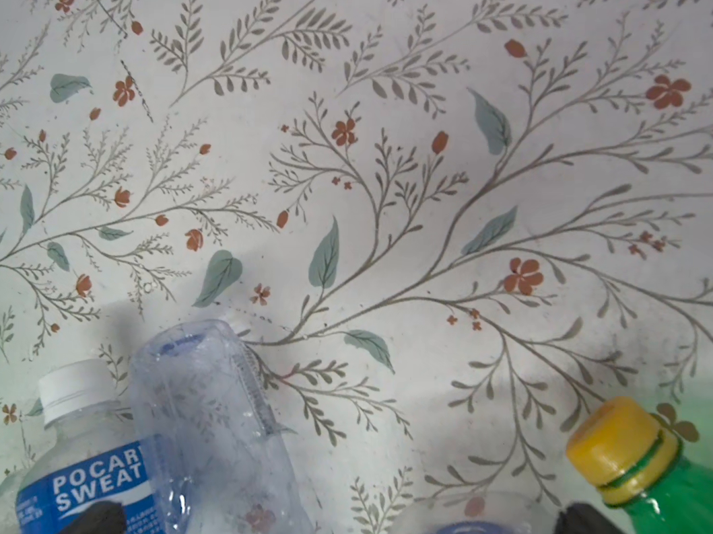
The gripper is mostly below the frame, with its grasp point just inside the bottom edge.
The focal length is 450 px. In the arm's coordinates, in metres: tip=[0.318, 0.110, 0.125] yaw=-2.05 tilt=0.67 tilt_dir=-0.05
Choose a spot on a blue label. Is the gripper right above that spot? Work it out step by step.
Blue label: pixel (93, 481)
Where the gripper would land: (424, 432)
Gap right in the picture ≈ -0.127 m
Gap up in the picture ≈ -0.016 m
Picture right, in the arm's axes = (cos(yaw), sin(yaw)) = (cos(-2.05), sin(-2.05)) = (-0.461, -0.887)
Picture up, in the arm's axes = (-sin(yaw), cos(yaw)) = (0.887, -0.461)
Move = gap right × picture right + gap up × picture up = -0.127 × (-0.461, -0.887) + (-0.016) × (0.887, -0.461) = (0.044, 0.120) m
New position = tip + move = (0.318, 0.110) + (0.044, 0.120) = (0.362, 0.230) m
Length of the move = √(0.044² + 0.120²) = 0.128 m
Lined up (within 0.02 m)? 0.128 ≥ 0.02, so no
